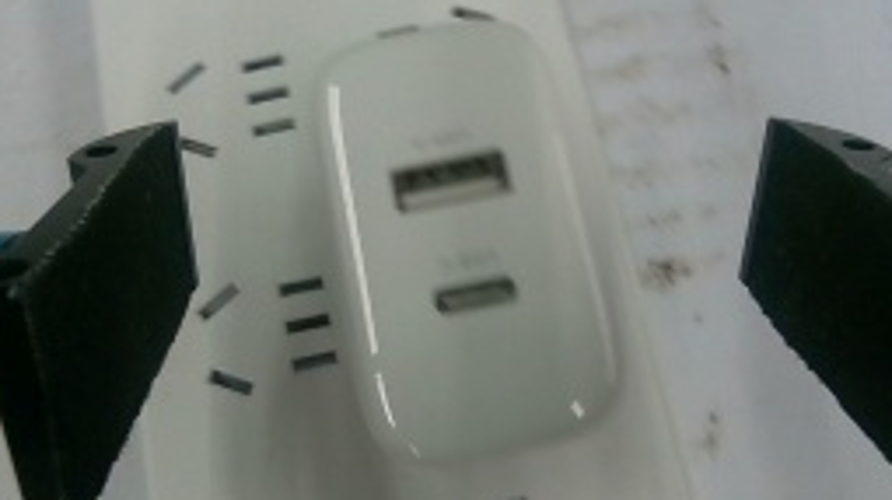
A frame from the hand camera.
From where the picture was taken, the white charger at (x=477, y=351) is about 12.6 cm away.
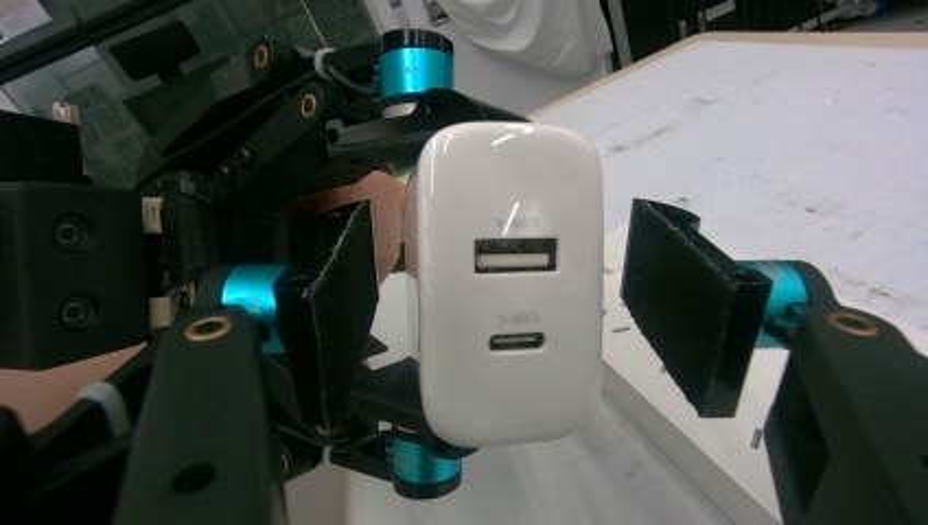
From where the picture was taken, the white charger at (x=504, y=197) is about 6.0 cm away.
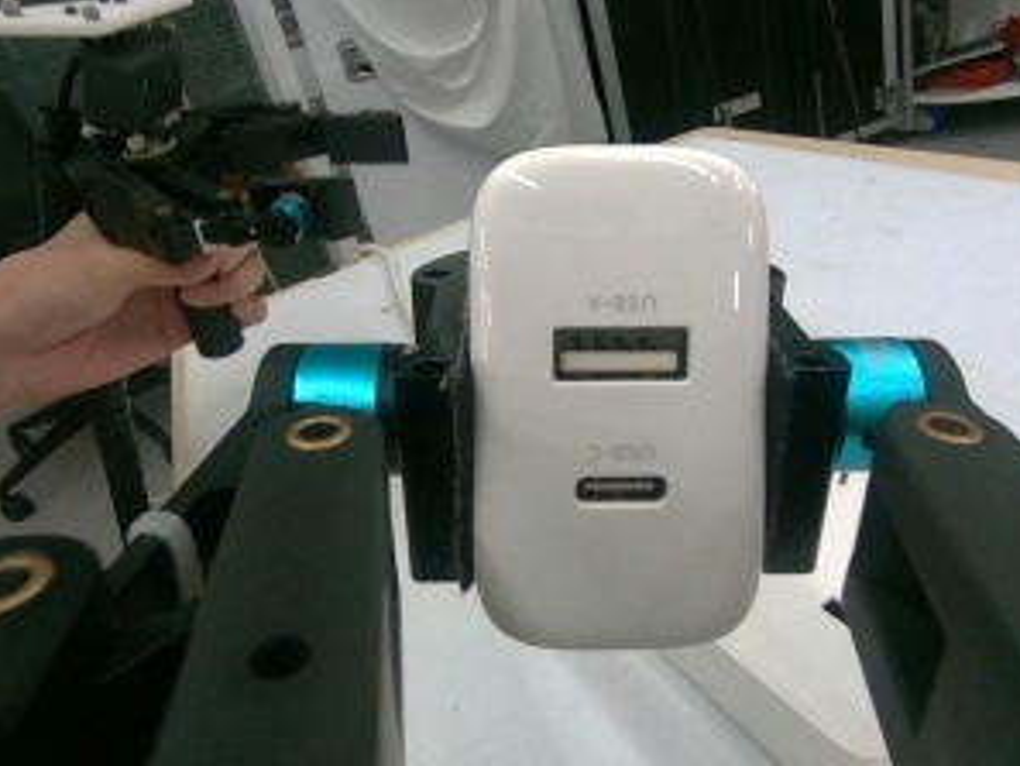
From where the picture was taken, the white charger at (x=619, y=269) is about 8.8 cm away.
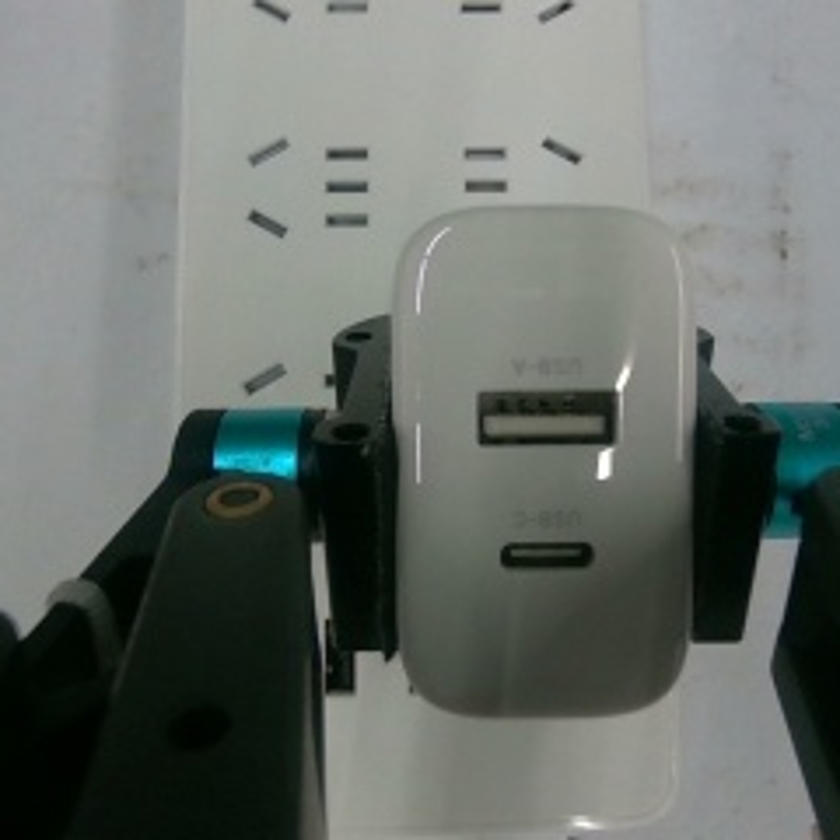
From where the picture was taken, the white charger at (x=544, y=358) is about 8.8 cm away.
